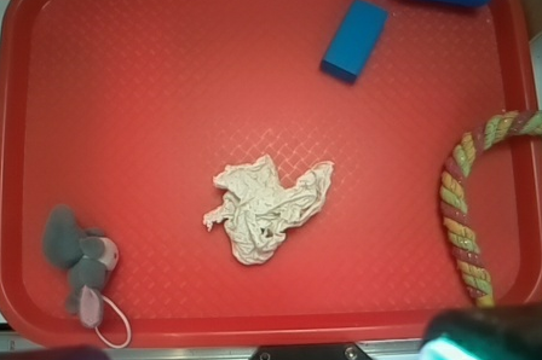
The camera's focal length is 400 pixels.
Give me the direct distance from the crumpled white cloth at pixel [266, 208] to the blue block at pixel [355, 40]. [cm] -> I get 14.8 centimeters.
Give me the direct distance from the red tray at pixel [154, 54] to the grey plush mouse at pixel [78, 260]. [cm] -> I get 16.7 centimeters.
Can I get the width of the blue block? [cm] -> Probably around 3.0 centimeters.
